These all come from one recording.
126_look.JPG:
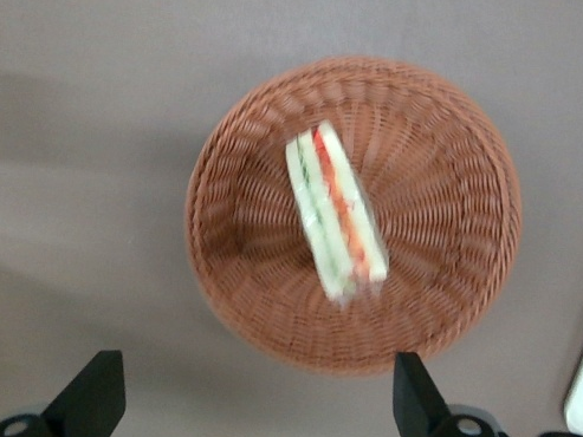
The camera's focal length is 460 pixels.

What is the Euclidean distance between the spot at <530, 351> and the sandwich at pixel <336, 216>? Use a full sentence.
The estimated distance from the sandwich at pixel <336, 216> to the spot at <530, 351> is 29.3 cm.
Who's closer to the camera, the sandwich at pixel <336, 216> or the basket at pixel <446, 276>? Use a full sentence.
The nearer to the camera, of the sandwich at pixel <336, 216> and the basket at pixel <446, 276>, is the sandwich.
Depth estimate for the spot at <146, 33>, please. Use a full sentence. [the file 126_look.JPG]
From where the picture was taken, the spot at <146, 33> is about 41.2 cm away.
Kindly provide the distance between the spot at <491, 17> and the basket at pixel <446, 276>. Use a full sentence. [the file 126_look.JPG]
The distance of the spot at <491, 17> from the basket at pixel <446, 276> is about 24.0 cm.
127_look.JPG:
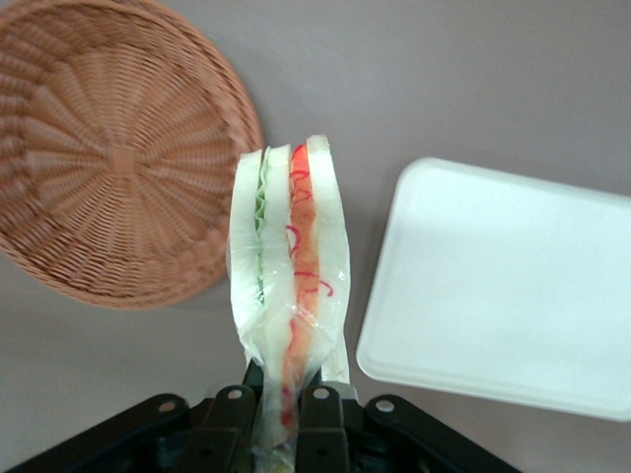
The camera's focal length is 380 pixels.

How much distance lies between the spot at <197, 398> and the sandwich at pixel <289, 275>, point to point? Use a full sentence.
The vector from the spot at <197, 398> to the sandwich at pixel <289, 275> has a length of 41.1 cm.
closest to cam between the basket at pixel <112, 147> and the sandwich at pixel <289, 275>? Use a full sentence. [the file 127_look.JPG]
Looking at the basket at pixel <112, 147> and the sandwich at pixel <289, 275>, what sits nearer the lens is the sandwich.
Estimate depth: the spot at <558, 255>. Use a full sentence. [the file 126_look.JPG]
The range from the camera to the spot at <558, 255> is 45.5 cm.
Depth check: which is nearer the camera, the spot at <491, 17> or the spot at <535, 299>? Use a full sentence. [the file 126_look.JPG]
Of the two, the spot at <491, 17> and the spot at <535, 299>, the one nearest the camera is the spot at <491, 17>.
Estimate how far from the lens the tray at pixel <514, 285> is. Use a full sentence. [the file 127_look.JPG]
The tray at pixel <514, 285> has a depth from the camera of 43.5 cm.
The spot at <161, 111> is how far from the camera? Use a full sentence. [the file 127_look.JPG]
The distance between the lens and the spot at <161, 111> is 37.9 cm.
